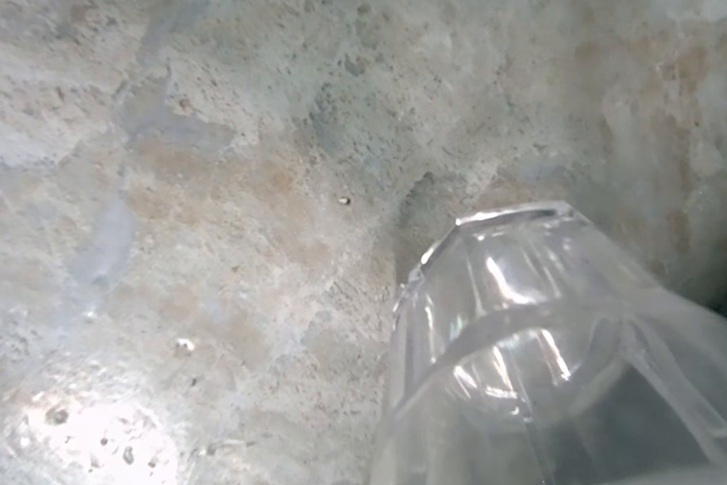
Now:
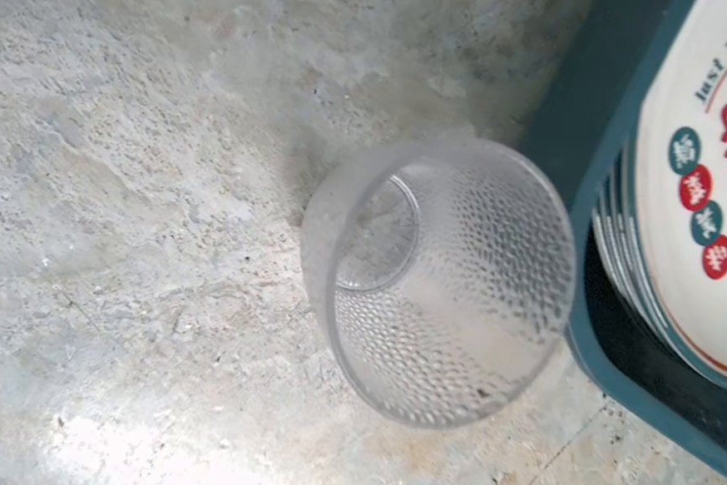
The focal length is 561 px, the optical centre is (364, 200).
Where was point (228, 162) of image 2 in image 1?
out of view
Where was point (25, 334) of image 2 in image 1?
out of view
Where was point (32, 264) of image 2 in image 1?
out of view
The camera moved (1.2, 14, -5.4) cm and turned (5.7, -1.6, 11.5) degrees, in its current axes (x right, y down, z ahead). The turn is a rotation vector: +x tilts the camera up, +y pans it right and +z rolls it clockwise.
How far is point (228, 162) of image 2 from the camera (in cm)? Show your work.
In image 1: out of view, so can't triangulate
Depth ≈ 20.0 cm
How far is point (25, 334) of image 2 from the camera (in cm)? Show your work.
In image 1: out of view, so can't triangulate
Depth ≈ 18.7 cm
